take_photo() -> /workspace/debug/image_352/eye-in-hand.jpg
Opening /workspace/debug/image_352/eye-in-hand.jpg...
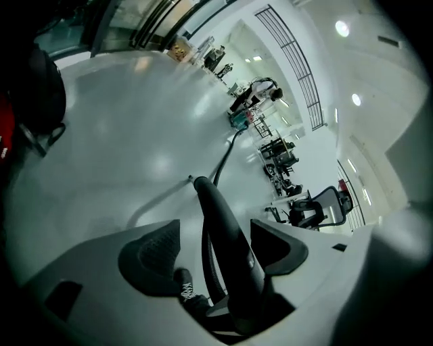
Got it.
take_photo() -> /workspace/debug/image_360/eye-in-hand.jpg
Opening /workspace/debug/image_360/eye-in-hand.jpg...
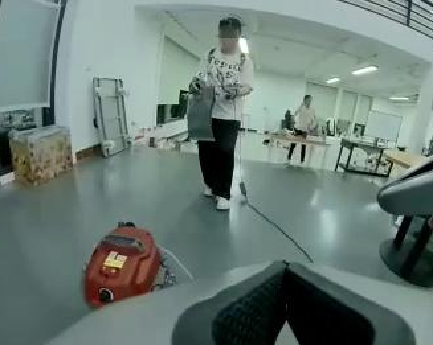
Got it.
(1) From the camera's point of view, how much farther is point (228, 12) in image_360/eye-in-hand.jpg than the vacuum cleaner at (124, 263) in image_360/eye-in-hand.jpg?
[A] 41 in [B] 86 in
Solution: [B] 86 in
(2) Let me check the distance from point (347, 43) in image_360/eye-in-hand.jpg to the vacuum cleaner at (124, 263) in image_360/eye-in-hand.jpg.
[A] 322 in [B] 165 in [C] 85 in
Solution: [B] 165 in
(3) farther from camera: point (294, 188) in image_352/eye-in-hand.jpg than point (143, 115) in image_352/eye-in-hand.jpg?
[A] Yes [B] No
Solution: [A] Yes
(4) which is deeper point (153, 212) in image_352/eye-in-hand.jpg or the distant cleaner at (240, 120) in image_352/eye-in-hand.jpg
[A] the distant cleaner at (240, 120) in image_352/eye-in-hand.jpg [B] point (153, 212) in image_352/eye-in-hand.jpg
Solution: [A] the distant cleaner at (240, 120) in image_352/eye-in-hand.jpg
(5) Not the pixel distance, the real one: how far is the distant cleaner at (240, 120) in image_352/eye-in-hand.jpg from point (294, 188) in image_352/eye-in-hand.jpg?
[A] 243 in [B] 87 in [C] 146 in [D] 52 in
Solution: [C] 146 in
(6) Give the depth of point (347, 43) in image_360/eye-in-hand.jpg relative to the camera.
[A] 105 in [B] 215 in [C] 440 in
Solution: [A] 105 in
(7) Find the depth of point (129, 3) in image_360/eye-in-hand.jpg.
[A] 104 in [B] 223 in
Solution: [A] 104 in
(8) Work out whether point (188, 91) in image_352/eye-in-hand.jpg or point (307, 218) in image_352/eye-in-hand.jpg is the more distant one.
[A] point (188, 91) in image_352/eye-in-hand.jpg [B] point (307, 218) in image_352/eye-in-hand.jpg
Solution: [A] point (188, 91) in image_352/eye-in-hand.jpg
